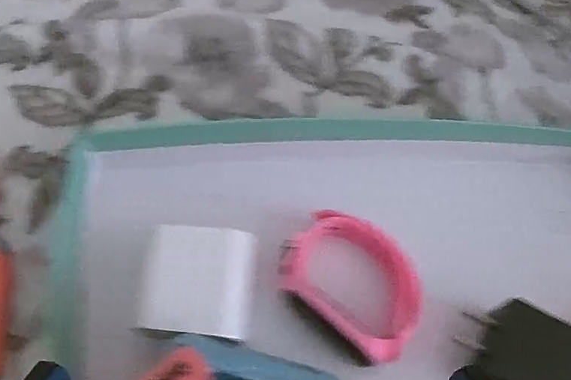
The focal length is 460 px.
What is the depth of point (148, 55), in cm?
24.5
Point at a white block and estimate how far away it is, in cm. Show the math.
Position in the image: (199, 273)
Endpoints: (143, 274), (252, 286)
Span in pixels = √((252 - 143)² + (286 - 274)²) = 110 px
Actual span ≈ 4.1 cm
Distance from the camera = focal length × actual span / span in pixels = 460 × 4.1 / 110 = 17.1 cm
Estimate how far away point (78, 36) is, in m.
0.241
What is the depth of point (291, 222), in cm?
20.6
